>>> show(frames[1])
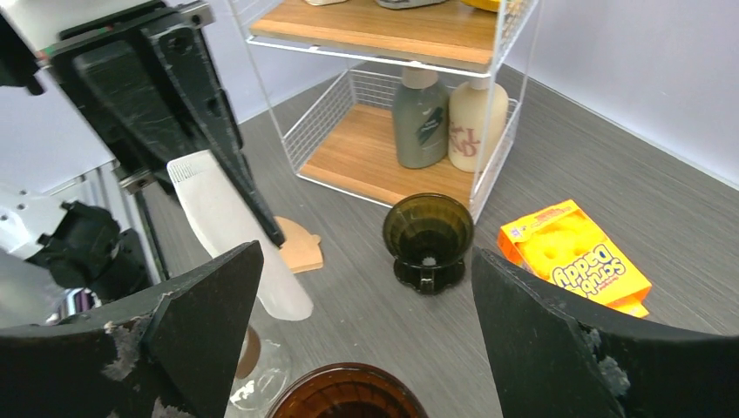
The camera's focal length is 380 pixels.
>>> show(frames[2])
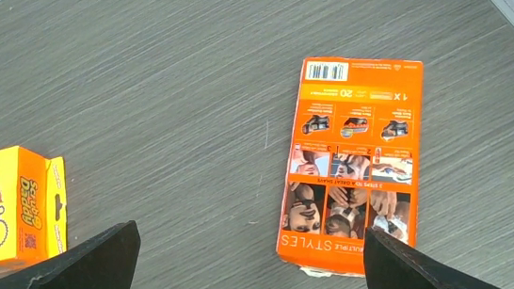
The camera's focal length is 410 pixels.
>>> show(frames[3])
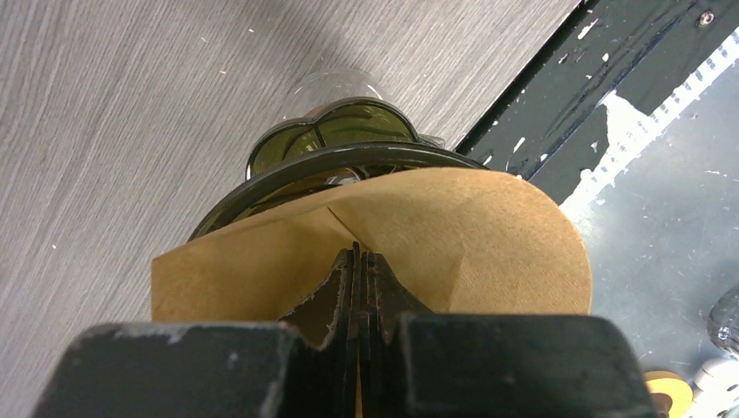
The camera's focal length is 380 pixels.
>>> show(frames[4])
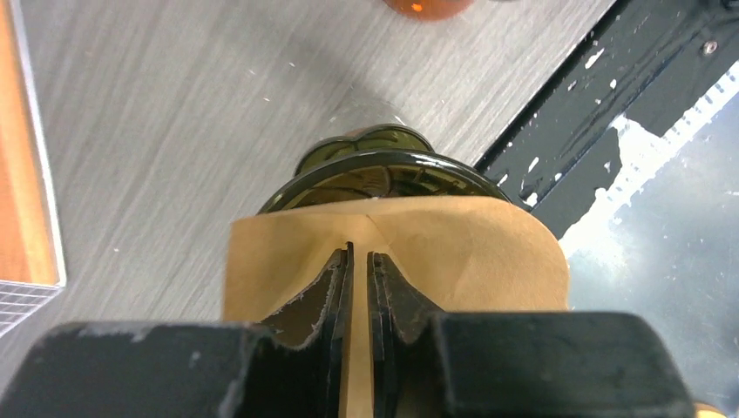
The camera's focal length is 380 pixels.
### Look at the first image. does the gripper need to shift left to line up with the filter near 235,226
Yes.

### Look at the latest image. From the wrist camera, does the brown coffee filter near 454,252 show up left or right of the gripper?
Relative to the end effector, the brown coffee filter near 454,252 falls on the right.

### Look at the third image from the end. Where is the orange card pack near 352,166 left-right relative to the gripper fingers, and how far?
The side-to-side move that centers the gripper on the orange card pack near 352,166 is 0.079 m right.

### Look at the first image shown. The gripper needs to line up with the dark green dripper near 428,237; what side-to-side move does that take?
Compared with the fingertips, the dark green dripper near 428,237 sits off to the side by 0.078 m right.

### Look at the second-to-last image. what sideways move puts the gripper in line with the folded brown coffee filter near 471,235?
Measured sideways from the fingers, the position of the folded brown coffee filter near 471,235 is 0.034 m right.

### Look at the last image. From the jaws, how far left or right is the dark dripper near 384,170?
Measured left/right from the fingertips, the dark dripper near 384,170 sits 0.008 m right.

